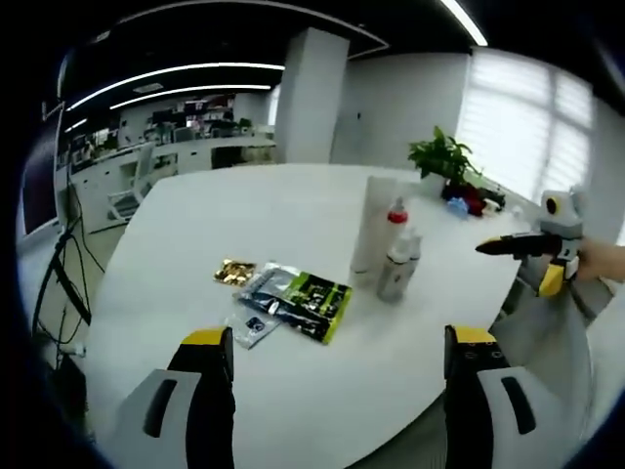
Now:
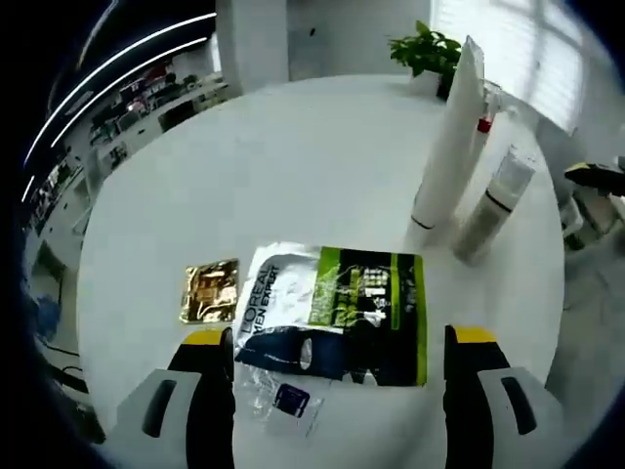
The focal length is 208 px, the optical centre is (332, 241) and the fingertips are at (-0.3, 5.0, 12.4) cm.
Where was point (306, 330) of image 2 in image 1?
[277, 298]
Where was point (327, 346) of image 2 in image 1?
[284, 307]
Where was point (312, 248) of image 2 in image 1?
[297, 270]
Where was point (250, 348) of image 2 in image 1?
[246, 297]
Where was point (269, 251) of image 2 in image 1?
[274, 265]
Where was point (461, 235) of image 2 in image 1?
[378, 281]
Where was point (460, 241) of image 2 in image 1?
[377, 285]
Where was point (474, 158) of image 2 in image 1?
[388, 237]
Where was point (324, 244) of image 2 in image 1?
[304, 270]
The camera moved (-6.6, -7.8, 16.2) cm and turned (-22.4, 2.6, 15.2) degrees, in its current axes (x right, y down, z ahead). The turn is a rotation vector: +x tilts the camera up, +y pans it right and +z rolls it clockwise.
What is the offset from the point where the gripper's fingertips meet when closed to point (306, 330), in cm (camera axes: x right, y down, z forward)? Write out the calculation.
Match in image 1: (277, 298)
Lens distortion: small
Without the rotation = (277, 298) rotated by (22.4, -2.6, -15.2) degrees = (275, 230)
Shift in y = 230 - 330 = -100 px
Pixels from centre = 230 - 241 = -11 px
Depth = (focal length * move down - pixels from centre * move ahead) / shift = (208 * (-7.8) - (-11) * 16.2) / (-100) = (-1622.4 - (-178.2)) / (-100) = -1444.2 / (-100) = 14.4 cm
Right of the camera ≈ -2.0 cm
Down from the camera ≈ 6.7 cm
Offset = (right, down, depth) - fingertips = (-2.0, 6.7, 14.4) - (-0.3, 5.0, 12.4) = (-1.7, 1.7, 2.0) cm
Would closing now pinch that exact spot? no
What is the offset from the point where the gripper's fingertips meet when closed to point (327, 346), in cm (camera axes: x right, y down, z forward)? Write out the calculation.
Match in image 1: (284, 307)
Lens distortion: small
Without the rotation = (284, 307) rotated by (22.4, -2.6, -15.2) degrees = (285, 236)
Shift in y = 236 - 346 = -110 px
Pixels from centre = 236 - 241 = -5 px
Depth = (focal length * move down - pixels from centre * move ahead) / shift = (208 * (-7.8) - (-5) * 16.2) / (-110) = (-1622.4 - (-81)) / (-110) = -1541.4 / (-110) = 14.0 cm
Right of the camera ≈ -0.4 cm
Down from the camera ≈ 7.8 cm
Offset = (right, down, depth) - fingertips = (-0.4, 7.8, 14.0) - (-0.3, 5.0, 12.4) = (-0.1, 2.8, 1.6) cm
Would closing now pinch that exact spot? no
